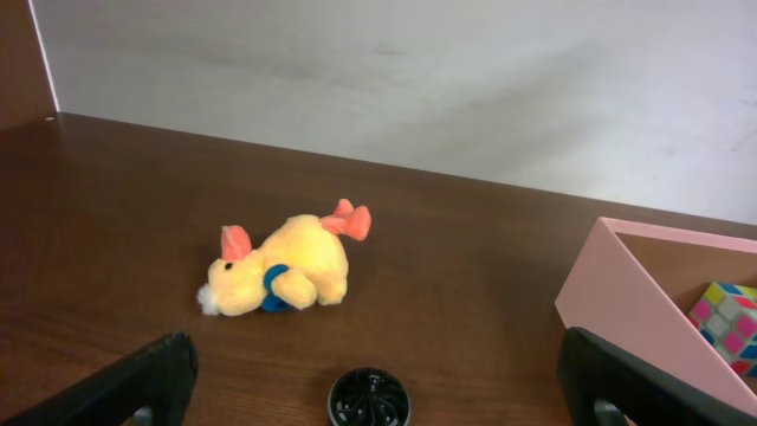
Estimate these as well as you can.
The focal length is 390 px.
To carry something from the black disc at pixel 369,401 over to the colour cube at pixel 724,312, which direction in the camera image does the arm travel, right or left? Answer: right
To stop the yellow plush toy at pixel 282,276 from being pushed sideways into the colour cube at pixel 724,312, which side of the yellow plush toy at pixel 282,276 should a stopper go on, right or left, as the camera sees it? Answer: right
